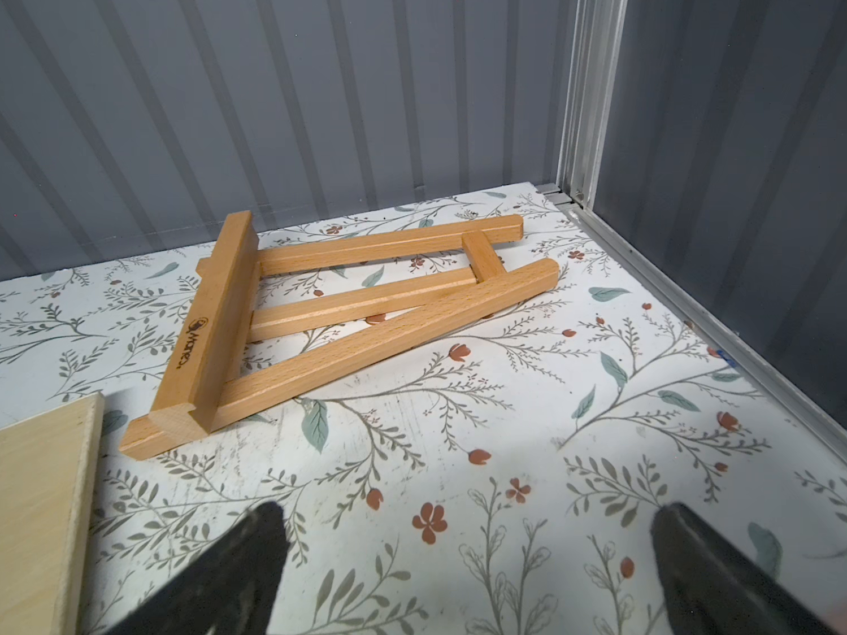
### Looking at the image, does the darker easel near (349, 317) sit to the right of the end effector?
no

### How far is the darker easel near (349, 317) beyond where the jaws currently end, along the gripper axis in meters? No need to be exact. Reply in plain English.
The darker easel near (349, 317): 0.19 m.

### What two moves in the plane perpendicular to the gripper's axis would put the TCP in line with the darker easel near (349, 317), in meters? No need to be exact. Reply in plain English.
Go 0.10 m left and 0.05 m down.

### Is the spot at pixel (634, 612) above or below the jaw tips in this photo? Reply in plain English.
In the photo, the spot at pixel (634, 612) is below the jaw tips.

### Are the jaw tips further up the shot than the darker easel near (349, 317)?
No.

